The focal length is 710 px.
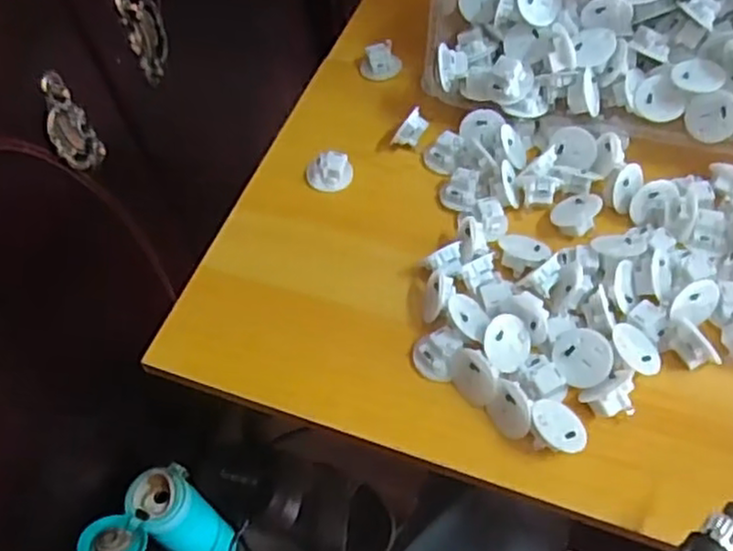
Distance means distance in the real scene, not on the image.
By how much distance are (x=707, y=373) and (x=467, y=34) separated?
276mm

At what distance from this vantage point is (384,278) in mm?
469

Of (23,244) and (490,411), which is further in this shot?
(23,244)

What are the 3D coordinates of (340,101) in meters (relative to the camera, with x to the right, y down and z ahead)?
(-0.020, -0.134, 0.549)

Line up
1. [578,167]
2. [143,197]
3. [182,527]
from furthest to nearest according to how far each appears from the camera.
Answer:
[182,527] → [143,197] → [578,167]

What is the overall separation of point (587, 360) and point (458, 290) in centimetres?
8.7

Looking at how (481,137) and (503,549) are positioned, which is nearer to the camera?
(503,549)

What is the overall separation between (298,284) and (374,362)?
80 millimetres

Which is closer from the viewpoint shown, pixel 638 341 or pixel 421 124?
pixel 638 341

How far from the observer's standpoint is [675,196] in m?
0.451

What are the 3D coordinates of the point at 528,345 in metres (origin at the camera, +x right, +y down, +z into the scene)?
(0.095, 0.041, 0.417)

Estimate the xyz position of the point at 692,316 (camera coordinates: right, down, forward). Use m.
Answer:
(0.192, 0.024, 0.420)

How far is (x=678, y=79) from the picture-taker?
0.462m

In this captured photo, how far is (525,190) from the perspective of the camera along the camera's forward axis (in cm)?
47.1

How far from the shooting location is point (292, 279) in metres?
0.479

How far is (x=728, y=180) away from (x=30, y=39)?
0.463 meters

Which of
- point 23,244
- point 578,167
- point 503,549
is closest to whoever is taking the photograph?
point 503,549

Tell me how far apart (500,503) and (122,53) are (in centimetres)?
43.6

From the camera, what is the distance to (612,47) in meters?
0.472

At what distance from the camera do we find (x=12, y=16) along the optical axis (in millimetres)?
446

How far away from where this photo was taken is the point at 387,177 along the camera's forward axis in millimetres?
510

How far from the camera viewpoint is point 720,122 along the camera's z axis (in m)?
0.454

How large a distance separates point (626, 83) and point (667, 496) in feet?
0.867
